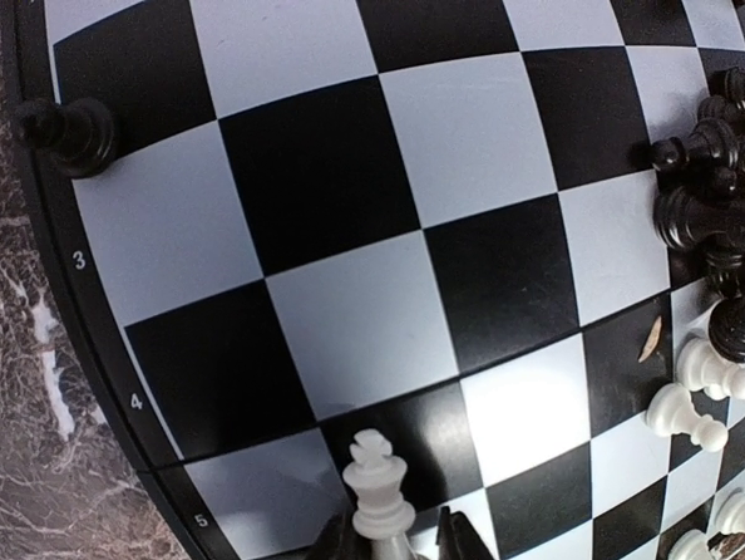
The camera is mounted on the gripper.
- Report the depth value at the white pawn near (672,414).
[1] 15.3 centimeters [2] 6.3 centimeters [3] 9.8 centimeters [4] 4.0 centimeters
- [3]
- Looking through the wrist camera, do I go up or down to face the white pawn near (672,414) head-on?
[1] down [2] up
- [2]
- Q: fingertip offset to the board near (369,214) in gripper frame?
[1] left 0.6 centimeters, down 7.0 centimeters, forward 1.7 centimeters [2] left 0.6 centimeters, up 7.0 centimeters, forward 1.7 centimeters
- [2]
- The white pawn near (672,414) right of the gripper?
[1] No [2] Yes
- [2]
